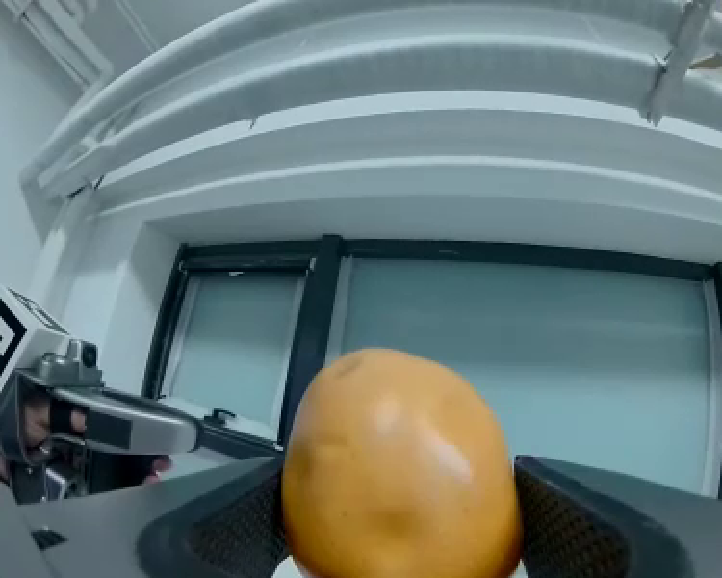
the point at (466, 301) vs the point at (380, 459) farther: point at (466, 301)
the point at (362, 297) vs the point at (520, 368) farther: point at (362, 297)
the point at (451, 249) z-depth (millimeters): 1123
